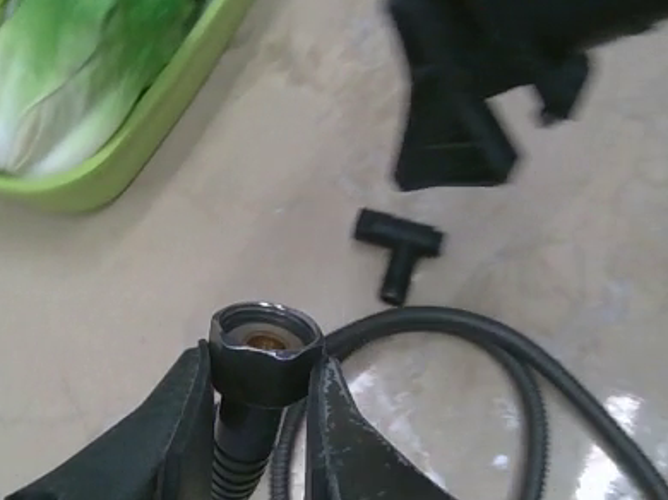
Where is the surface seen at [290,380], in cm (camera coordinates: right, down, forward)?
(-0.9, 2.6, 13.2)

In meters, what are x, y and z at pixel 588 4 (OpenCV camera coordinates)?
(0.104, -0.101, 0.279)

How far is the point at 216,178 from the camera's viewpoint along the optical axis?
1.727ft

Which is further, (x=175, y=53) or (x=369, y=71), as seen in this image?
(x=369, y=71)

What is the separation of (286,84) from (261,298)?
0.196m

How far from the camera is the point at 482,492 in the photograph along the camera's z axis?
41.6cm

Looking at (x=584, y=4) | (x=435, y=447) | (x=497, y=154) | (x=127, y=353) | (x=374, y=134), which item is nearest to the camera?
(x=584, y=4)

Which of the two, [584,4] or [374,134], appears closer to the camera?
[584,4]

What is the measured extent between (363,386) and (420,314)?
61mm

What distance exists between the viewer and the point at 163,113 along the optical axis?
1.657ft

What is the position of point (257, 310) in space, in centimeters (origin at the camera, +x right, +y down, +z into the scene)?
(-1.7, 1.3, 14.5)

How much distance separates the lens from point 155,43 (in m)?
0.436

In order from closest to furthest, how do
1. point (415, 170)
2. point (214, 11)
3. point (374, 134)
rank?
point (415, 170) < point (214, 11) < point (374, 134)

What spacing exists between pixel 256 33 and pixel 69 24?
0.744 feet

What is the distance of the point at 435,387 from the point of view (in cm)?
44.7

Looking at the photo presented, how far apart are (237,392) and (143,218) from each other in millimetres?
406

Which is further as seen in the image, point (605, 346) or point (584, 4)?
point (605, 346)

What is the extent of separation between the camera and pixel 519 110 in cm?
54.6

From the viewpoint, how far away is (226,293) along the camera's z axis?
481 millimetres

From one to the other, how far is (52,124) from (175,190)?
0.121 meters

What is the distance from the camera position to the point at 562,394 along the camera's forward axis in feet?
1.441

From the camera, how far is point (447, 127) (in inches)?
12.64

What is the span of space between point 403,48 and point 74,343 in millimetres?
318
